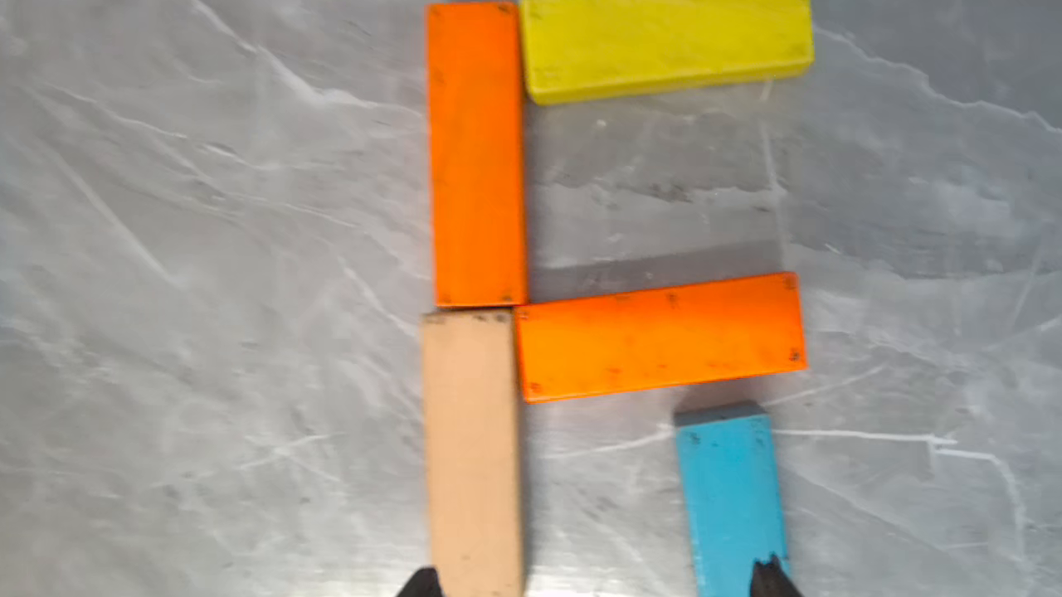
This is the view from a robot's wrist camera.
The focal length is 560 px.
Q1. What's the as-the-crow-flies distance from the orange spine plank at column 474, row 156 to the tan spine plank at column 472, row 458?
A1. approximately 3.5 inches

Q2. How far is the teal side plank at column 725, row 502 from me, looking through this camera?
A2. approximately 7.0 inches

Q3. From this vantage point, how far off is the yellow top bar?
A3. approximately 6.9 inches

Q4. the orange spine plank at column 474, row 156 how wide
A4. approximately 1.2 inches

